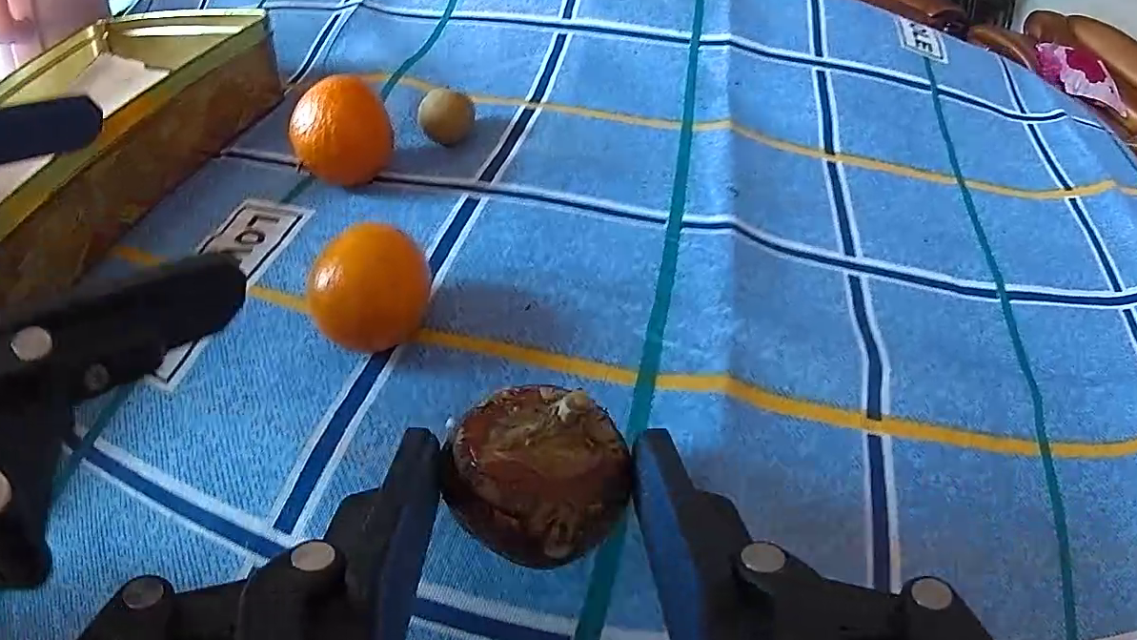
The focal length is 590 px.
Question: Is the brown fruit seen at (538, 469) too wide to go between the gripper's fingers at their full opening of 1 centimeter? Write 1 for yes and 0 for no.
Answer: 1

Question: Does the gold tin tray seen at (50, 228) need moving right or left to be centred horizontally in the frame?
Answer: right

Question: With the brown fruit seen at (538, 469) as reference, answer right or left: where is the gold tin tray seen at (50, 228) in the image?
Answer: left

